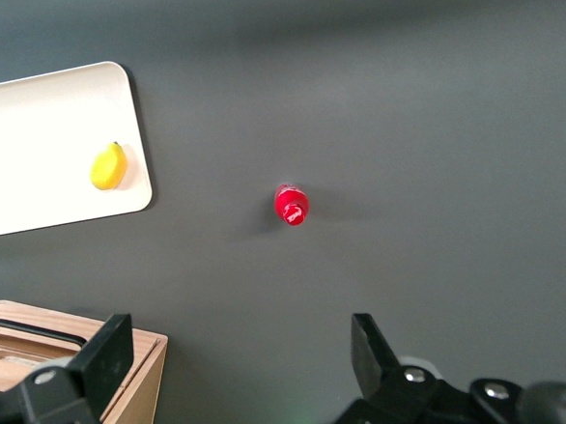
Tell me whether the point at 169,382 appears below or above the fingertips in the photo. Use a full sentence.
In the photo, the point at 169,382 is below the fingertips.
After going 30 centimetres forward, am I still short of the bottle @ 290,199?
yes
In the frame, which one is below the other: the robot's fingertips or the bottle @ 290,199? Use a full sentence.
In the frame, the robot's fingertips are below the bottle @ 290,199.
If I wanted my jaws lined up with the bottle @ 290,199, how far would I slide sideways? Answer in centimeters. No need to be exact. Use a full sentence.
Centering the tool tip on the bottle @ 290,199 calls for a sideways translation of 5 centimetres right.
